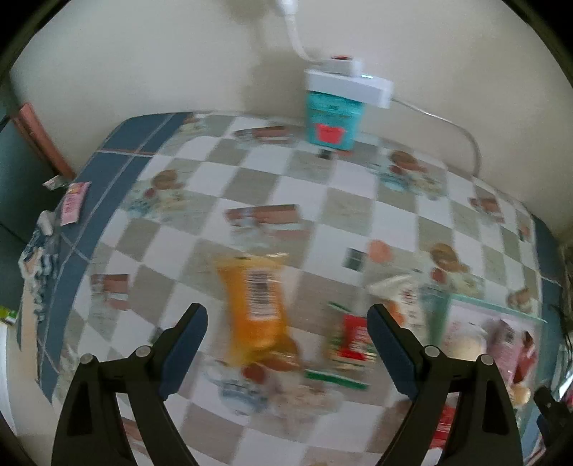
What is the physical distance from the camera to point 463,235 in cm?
25.1

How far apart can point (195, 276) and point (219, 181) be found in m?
0.141

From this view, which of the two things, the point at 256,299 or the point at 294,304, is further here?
the point at 294,304

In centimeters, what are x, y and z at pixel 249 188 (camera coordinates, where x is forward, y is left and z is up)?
(29.0, 5.0, 8.0)

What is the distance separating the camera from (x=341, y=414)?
0.562 feet

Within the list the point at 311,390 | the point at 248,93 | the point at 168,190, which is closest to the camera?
the point at 311,390

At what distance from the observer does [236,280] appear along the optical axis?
0.633 ft

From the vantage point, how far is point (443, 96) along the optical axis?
215mm

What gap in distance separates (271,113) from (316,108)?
144mm

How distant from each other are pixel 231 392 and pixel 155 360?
0.162 m

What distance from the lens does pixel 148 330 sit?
0.690 ft

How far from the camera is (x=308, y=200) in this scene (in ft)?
0.912

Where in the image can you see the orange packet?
(256,308)

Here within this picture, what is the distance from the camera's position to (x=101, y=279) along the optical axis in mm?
237

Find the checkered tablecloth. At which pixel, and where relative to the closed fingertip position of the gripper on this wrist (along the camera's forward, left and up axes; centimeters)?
(250, 179), offset (16.7, 4.9, 12.9)

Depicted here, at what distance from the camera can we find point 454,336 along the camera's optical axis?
0.176 meters

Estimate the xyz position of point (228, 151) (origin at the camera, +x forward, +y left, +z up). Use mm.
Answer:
(327, 93, 154)

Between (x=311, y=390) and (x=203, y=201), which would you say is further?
(x=203, y=201)

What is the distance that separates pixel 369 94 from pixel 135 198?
38.0 centimetres
